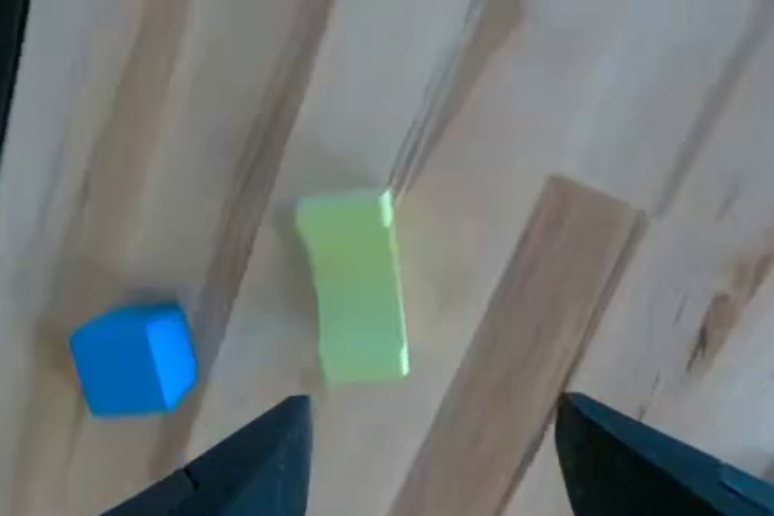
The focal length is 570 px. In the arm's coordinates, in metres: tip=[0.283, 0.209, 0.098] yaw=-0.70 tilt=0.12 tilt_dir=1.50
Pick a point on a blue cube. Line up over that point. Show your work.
Blue cube: pixel (135, 359)
Going straight down, the gripper lands at: (434, 293)
Gap right in the picture ≈ -0.099 m
Gap up in the picture ≈ -0.017 m
Picture right, in the arm's axes = (cos(yaw), sin(yaw)) = (cos(-0.70), sin(-0.70)) = (0.765, -0.644)
Picture up, in the arm's axes = (-sin(yaw), cos(yaw)) = (0.644, 0.765)
Move = gap right · picture right + gap up · picture up = -0.099 · (0.765, -0.644) + (-0.017) · (0.644, 0.765) = (-0.087, 0.051) m
Goal = tip + move = (0.283, 0.209) + (-0.087, 0.051) = (0.196, 0.260) m
Distance to move = √((-0.087)² + 0.051²) = 0.101 m
Lined up before moving (within 0.02 m)? 0.101 ≥ 0.02, so no
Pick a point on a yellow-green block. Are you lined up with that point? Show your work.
Yellow-green block: pixel (352, 288)
Going straight down, the gripper lands at: (434, 293)
Gap right in the picture ≈ -0.027 m
Gap up in the picture ≈ 0.007 m
Picture right, in the arm's axes = (cos(yaw), sin(yaw)) = (cos(-0.70), sin(-0.70)) = (0.765, -0.644)
Picture up, in the arm's axes = (-sin(yaw), cos(yaw)) = (0.644, 0.765)
Move = gap right · picture right + gap up · picture up = -0.027 · (0.765, -0.644) + 0.007 · (0.644, 0.765) = (-0.016, 0.023) m
Goal = tip + move = (0.283, 0.209) + (-0.016, 0.023) = (0.267, 0.232) m
Distance to move = √((-0.016)² + 0.023²) = 0.028 m
Lined up (within 0.02 m)? 0.028 ≥ 0.02, so no
